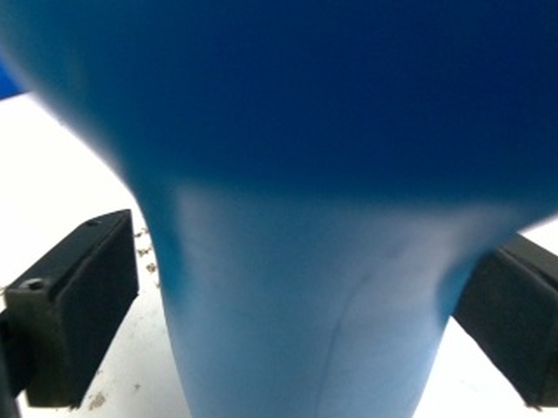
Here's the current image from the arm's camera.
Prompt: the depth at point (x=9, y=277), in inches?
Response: The depth is 6.7 in.

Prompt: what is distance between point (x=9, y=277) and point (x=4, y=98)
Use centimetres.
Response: Approximately 18.6 cm.

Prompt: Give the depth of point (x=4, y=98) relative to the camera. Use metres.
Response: Depth: 0.282 m.

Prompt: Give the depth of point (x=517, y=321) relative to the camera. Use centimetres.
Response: 7.6 cm, roughly.

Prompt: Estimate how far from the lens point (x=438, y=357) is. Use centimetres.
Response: I'd estimate 15.2 cm.

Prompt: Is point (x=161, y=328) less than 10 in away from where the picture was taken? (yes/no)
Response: Yes

